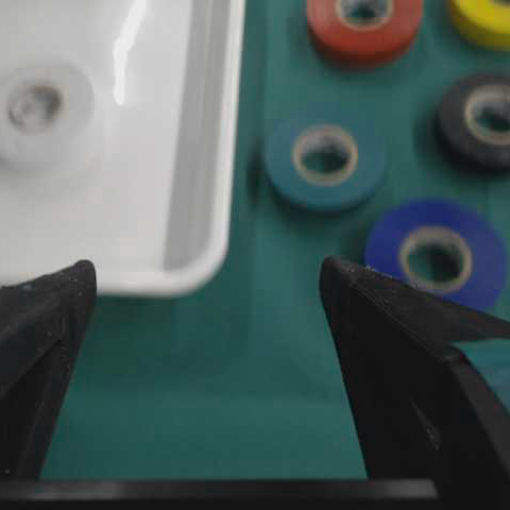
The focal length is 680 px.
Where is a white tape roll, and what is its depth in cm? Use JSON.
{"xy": [36, 124], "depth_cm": 42.4}
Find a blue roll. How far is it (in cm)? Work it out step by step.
Pixel: (440, 223)
Endpoints: (379, 222), (506, 274)
Size in the image = sqrt((506 - 379)^2 + (274 - 222)^2) = 137 px
True size: about 7.0 cm
Depth = focal length * true size / size in the image = 680 * 7.0 / 137 = 34.7 cm
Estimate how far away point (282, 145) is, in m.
0.41
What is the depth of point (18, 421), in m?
0.13
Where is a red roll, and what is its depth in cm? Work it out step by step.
Pixel: (357, 32)
Endpoints: (312, 33), (417, 33)
Size in the image = 417 - 312 = 105 px
True size: about 6.5 cm
Depth = focal length * true size / size in the image = 680 * 6.5 / 105 = 42.1 cm
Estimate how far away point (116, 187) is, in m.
0.42
